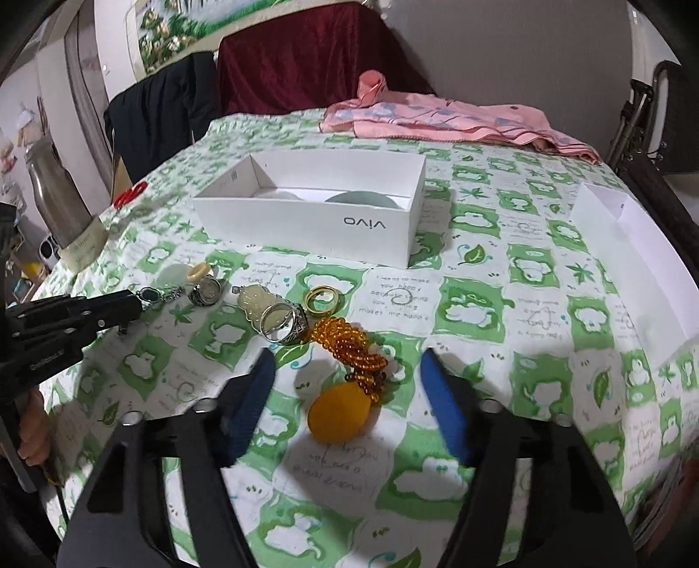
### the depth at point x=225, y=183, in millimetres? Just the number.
232

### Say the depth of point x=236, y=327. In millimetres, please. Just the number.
159

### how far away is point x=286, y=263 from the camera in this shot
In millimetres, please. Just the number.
193

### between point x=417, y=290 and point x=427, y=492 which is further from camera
point x=417, y=290

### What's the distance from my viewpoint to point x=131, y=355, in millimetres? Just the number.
146

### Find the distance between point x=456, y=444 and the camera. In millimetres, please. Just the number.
68

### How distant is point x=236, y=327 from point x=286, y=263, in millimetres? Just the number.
60

